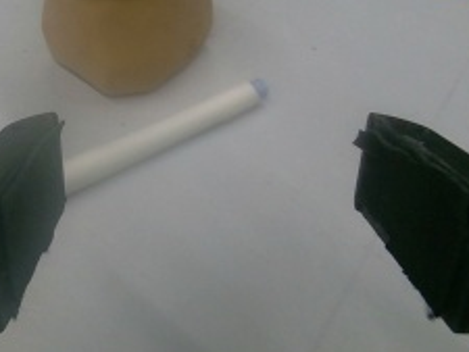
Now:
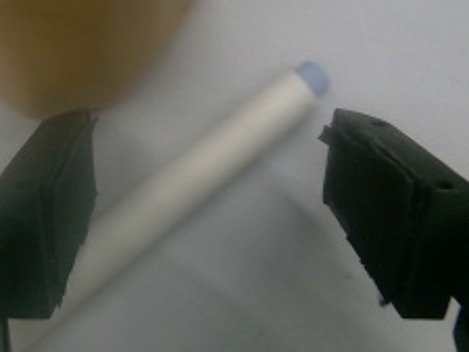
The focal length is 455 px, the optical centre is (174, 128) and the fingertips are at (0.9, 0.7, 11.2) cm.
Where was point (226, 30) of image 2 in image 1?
[215, 66]
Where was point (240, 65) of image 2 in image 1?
[222, 83]
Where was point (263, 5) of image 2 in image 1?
[239, 56]
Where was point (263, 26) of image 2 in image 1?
[236, 65]
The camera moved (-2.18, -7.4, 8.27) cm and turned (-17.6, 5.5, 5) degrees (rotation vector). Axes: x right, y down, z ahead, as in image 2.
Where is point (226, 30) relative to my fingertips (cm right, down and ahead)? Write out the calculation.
Match in image 1: (215, 66)
Lens distortion: small
Corrected for the turn = (215, 66) rotated by (17.6, -5.5, -5) degrees = (160, -89)
Shift in y = -89 - 30 = -119 px
Pixels from centre = -89 - 128 = -217 px
Depth = (focal length * move down - pixels from centre * move ahead) / shift = (455 * (-7.4) - (-217) * 8.27) / (-119) = (-3367 - (-1794.59)) / (-119) = -1572.41 / (-119) = 13.2 cm
Right of the camera = (x - centre x) * depth / focal length = (226 - 174) * 13.2 / 455 = 1.5 cm
Down from the camera = (y - centre y) * depth / focal length = (30 - 128) * 13.2 / 455 = -2.8 cm
From the fingertips = (right, down, depth) - fingertips = (1.5, -2.8, 13.2) - (0.9, 0.7, 11.2) = (0.6, -3.5, 2.0) cm
Would closing now pinch that exact spot? no
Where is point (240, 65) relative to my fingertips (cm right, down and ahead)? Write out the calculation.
Match in image 1: (222, 83)
Lens distortion: small
Corrected for the turn = (222, 83) rotated by (17.6, -5.5, -5) degrees = (169, -69)
Shift in y = -69 - 65 = -134 px
Pixels from centre = -69 - 128 = -197 px
Depth = (focal length * move down - pixels from centre * move ahead) / shift = (455 * (-7.4) - (-197) * 8.27) / (-134) = (-3367 - (-1629.19)) / (-134) = -1737.81 / (-134) = 13.0 cm
Right of the camera = (x - centre x) * depth / focal length = (240 - 174) * 13.0 / 455 = 1.9 cm
Down from the camera = (y - centre y) * depth / focal length = (65 - 128) * 13.0 / 455 = -1.8 cm
From the fingertips = (right, down, depth) - fingertips = (1.9, -1.8, 13.0) - (0.9, 0.7, 11.2) = (1.0, -2.5, 1.8) cm
Would closing now pinch that exact spot? no
